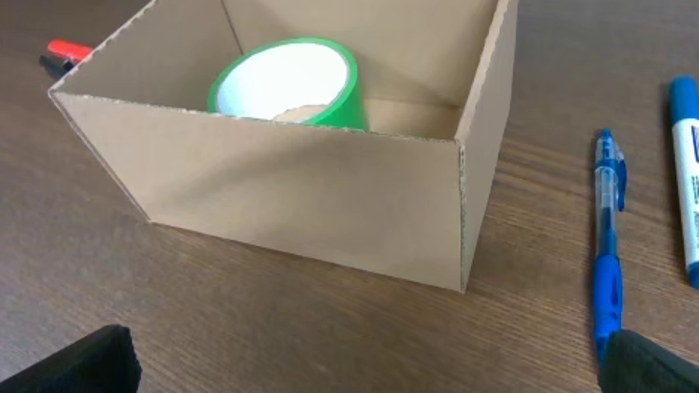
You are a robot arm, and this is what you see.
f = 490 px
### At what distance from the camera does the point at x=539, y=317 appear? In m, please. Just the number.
0.221

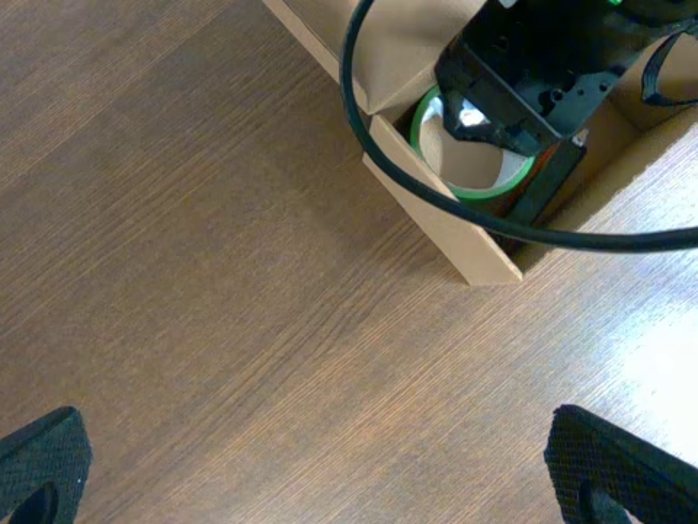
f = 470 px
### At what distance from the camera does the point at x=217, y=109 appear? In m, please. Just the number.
0.387

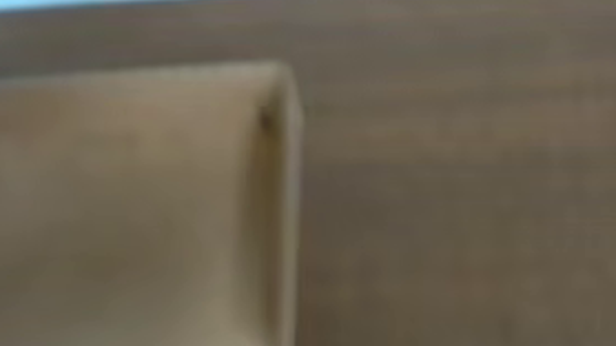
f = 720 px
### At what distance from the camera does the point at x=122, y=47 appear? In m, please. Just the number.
0.540

